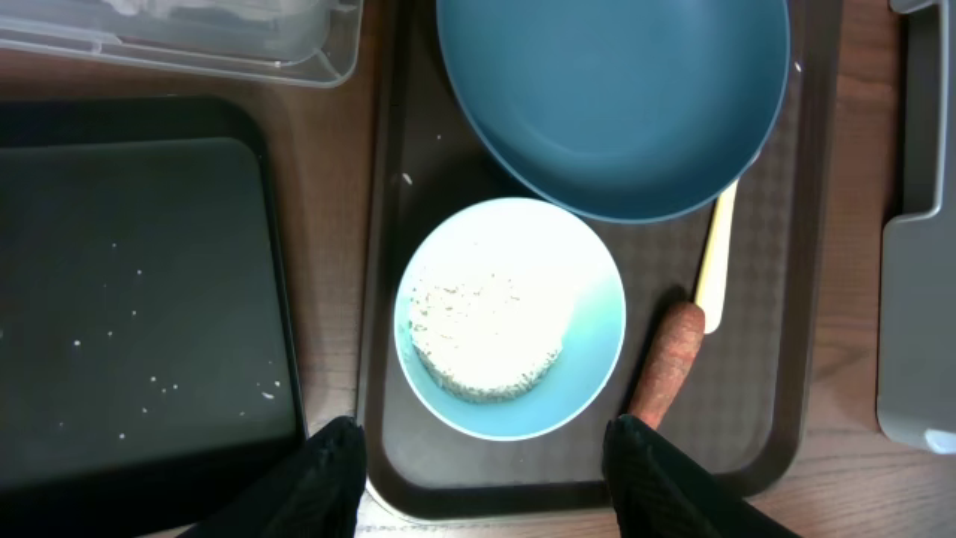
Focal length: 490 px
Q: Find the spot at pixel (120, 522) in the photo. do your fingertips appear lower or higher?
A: higher
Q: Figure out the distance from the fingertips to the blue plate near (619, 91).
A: 262 mm
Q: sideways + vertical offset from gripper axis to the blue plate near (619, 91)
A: 85 mm right; 39 mm up
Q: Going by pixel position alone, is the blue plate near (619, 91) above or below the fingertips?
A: above
